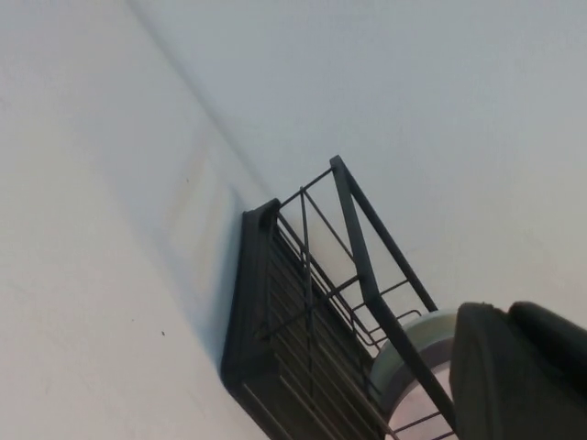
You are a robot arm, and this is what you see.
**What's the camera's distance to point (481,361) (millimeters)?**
I'd estimate 96 mm.

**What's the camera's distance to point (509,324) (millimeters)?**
I'd estimate 106 mm.

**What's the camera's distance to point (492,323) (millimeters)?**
I'd estimate 106 mm.

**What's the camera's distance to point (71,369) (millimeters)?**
I'd estimate 280 mm.

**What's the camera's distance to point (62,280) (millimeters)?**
I'd estimate 310 mm.

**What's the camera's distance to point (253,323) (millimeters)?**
I'd estimate 433 mm.

